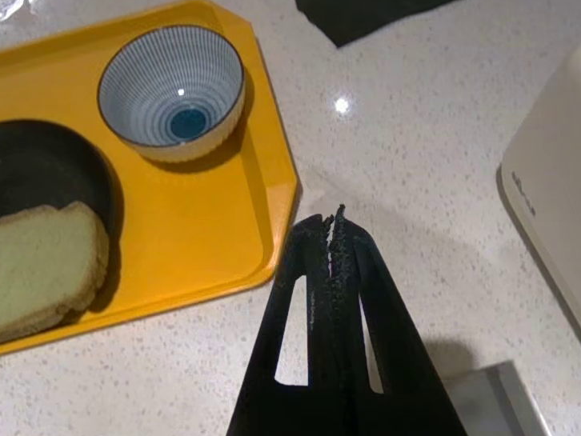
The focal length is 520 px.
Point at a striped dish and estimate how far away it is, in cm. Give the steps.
Pixel: (170, 89)
Edge pixels: (127, 143), (224, 38)
Span in pixels = √((224 − 127)² + (143 − 38)²) = 143 px
Actual span ≈ 11.3 cm
Depth = focal length × actual span ÷ span in pixels = 520 × 11.3 ÷ 143 = 41.1 cm
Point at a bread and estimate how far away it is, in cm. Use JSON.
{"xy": [24, 261], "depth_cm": 38.3}
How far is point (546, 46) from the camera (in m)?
0.447
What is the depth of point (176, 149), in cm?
38.1
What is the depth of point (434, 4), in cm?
47.6
